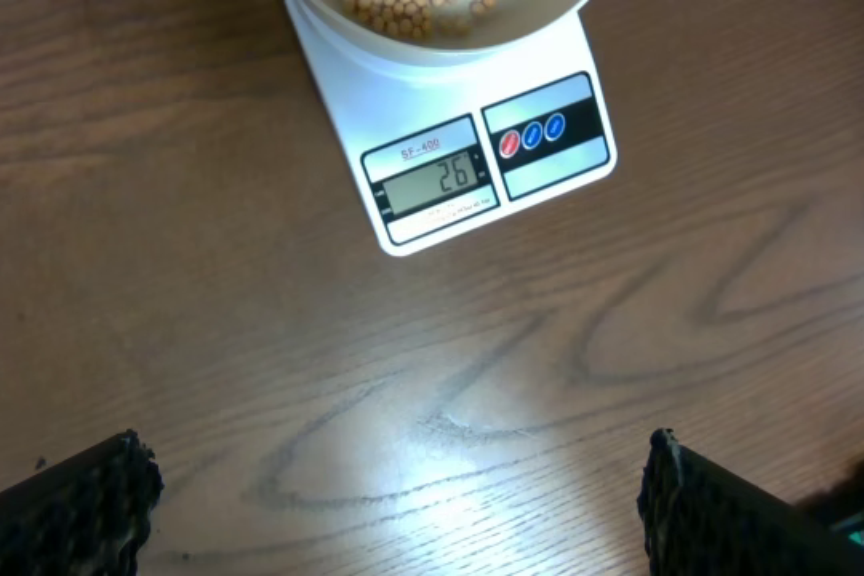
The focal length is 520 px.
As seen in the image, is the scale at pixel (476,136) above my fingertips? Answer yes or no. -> yes
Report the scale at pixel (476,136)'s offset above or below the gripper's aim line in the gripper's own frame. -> 2.0 centimetres up
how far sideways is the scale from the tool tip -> 4.0 centimetres to the right
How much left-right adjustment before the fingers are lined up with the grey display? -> 2.2 centimetres to the right
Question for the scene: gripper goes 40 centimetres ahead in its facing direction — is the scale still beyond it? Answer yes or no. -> no
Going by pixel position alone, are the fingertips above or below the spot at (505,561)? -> above
